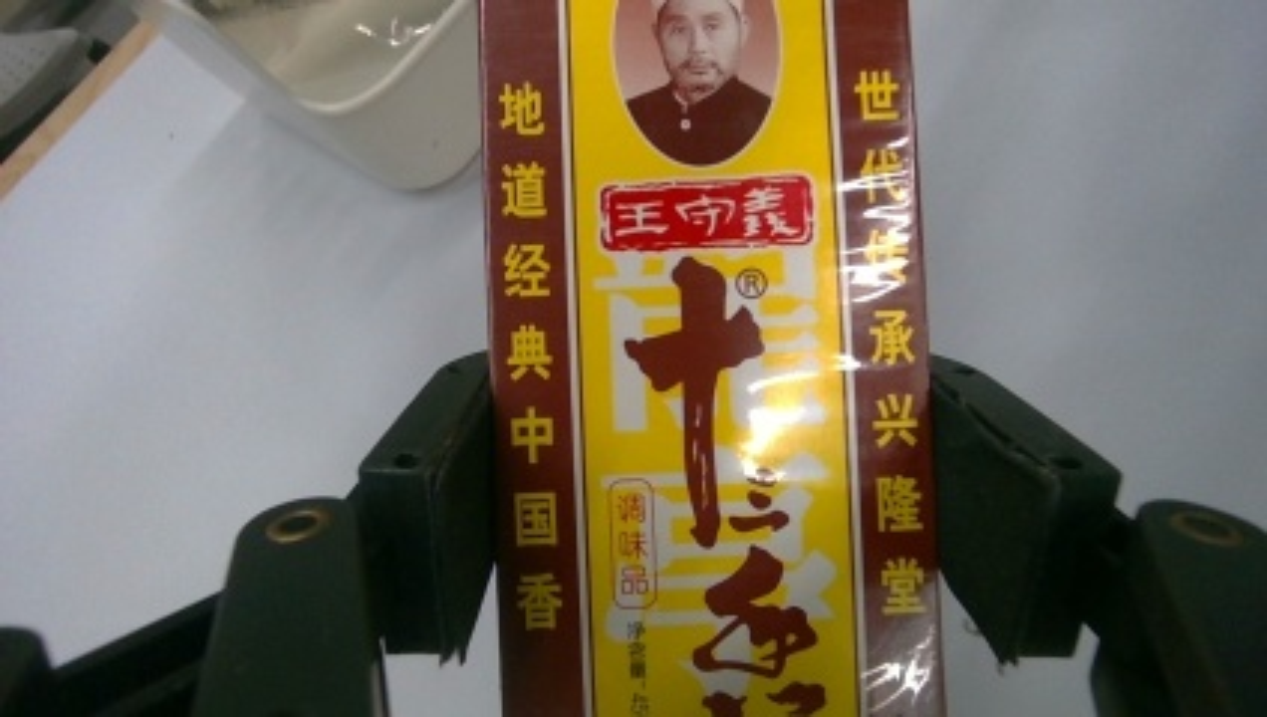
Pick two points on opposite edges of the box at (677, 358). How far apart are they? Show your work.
Physical size ~ 5.2 cm
Edge pixels: (494, 365), (927, 350)
Size in the image = sqrt((927 - 494)**2 + (365 - 350)**2) = 433 px
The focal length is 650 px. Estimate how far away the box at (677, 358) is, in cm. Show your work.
Depth = focal length * physical size / size in the image = 650 * 5.2 / 433 = 7.8 cm
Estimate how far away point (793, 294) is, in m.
0.08
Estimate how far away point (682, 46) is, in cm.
7.9
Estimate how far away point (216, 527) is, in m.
0.20
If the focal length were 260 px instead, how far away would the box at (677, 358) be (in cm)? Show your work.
Depth = focal length * physical size / size in the image = 260 * 5.2 / 433 = 3.1 cm
